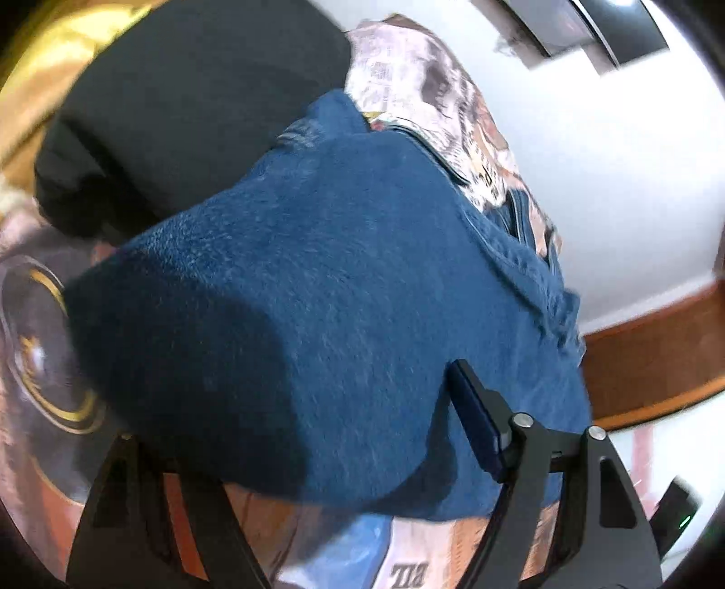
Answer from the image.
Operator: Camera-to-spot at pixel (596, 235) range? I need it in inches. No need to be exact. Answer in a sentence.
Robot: The camera is separated from the spot at pixel (596, 235) by 46 in.
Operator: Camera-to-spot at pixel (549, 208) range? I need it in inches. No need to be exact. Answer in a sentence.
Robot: The camera is separated from the spot at pixel (549, 208) by 47 in.
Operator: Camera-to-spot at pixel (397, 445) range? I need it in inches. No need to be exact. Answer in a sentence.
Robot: The camera is separated from the spot at pixel (397, 445) by 3 in.
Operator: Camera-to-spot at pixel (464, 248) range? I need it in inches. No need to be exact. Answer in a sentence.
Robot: The camera is separated from the spot at pixel (464, 248) by 5 in.
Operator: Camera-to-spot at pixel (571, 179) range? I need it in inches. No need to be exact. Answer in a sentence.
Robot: The camera is separated from the spot at pixel (571, 179) by 40 in.
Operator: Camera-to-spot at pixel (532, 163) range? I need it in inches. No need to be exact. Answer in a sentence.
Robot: The camera is separated from the spot at pixel (532, 163) by 42 in.
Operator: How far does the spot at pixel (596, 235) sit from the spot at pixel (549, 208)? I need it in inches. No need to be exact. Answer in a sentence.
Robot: The 3D distance between the spot at pixel (549, 208) and the spot at pixel (596, 235) comes to 15 in.
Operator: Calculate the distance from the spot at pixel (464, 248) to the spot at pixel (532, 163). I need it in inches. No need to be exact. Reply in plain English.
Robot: Straight-line distance, the spot at pixel (464, 248) to the spot at pixel (532, 163): 53 in.
